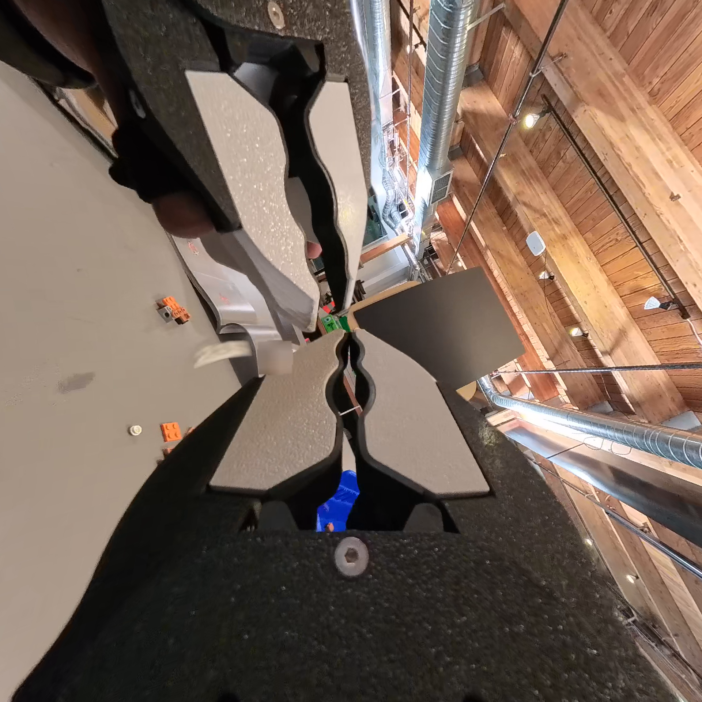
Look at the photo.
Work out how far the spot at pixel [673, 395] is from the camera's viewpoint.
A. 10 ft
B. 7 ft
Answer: A
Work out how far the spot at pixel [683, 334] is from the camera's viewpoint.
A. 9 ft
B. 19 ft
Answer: A
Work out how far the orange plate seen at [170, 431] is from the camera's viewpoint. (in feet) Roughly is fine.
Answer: 1 ft
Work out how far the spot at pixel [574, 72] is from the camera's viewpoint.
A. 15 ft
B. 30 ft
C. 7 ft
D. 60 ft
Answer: C
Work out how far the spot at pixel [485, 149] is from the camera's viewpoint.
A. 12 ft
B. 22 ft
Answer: A
